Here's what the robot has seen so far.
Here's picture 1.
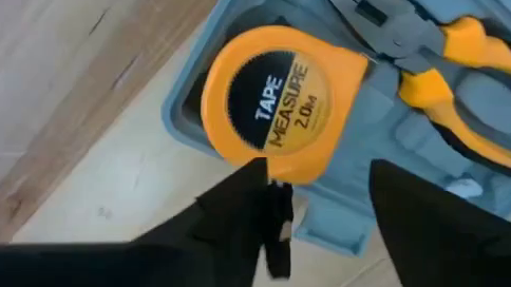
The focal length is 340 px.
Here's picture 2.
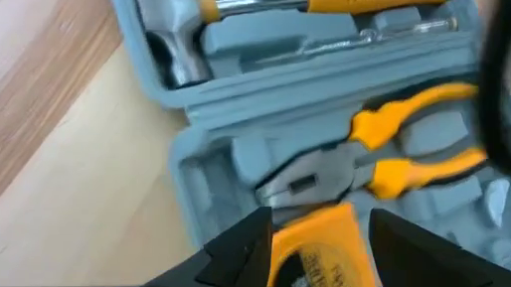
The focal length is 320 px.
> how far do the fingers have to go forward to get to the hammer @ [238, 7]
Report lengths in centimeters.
6.2 centimeters.
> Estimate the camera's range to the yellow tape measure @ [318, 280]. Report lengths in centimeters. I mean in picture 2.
12.2 centimeters.
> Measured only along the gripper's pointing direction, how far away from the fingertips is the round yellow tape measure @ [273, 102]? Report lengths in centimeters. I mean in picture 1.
2.8 centimeters.
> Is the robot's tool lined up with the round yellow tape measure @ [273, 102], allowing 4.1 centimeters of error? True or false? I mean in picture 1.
True.
